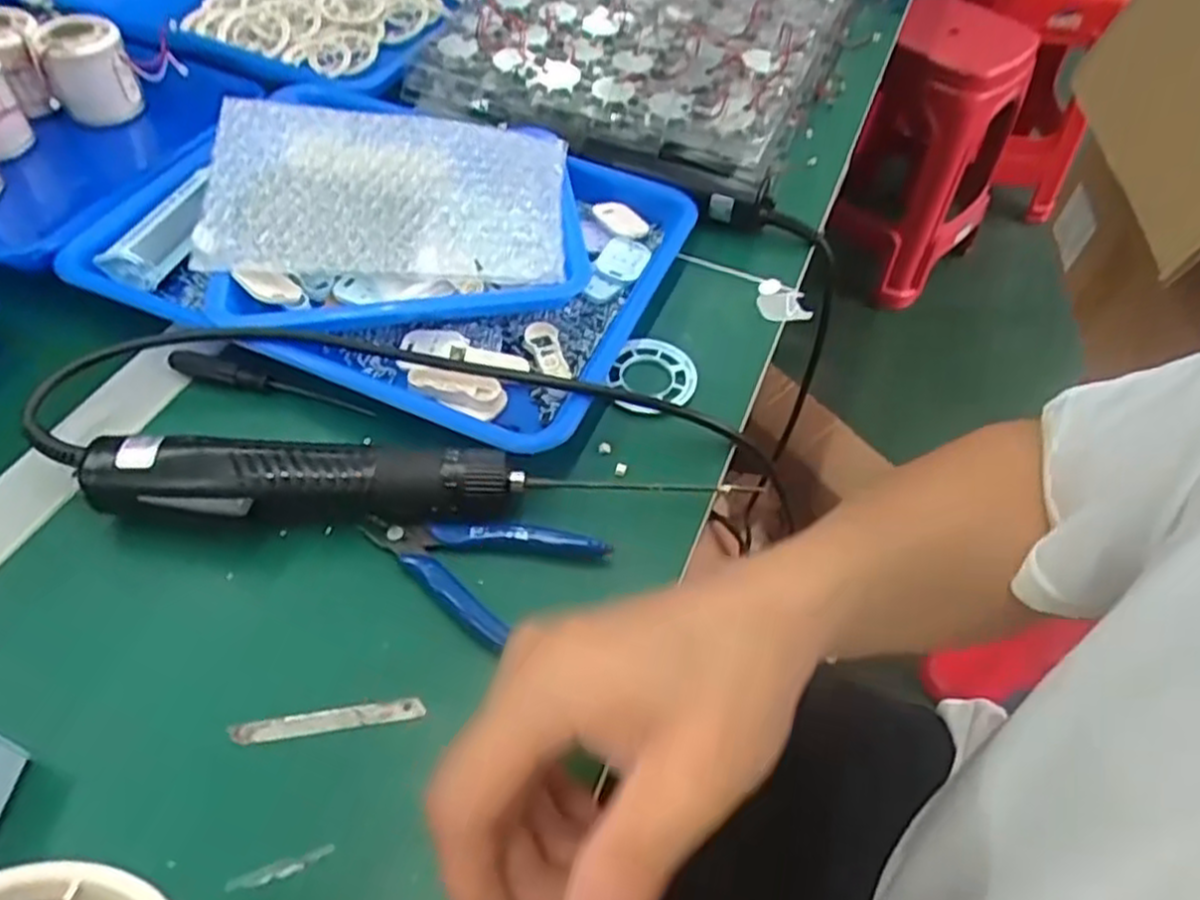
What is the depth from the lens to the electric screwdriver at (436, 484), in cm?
38.1
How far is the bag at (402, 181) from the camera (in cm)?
48.8
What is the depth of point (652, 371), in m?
0.468
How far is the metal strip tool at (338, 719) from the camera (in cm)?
33.6
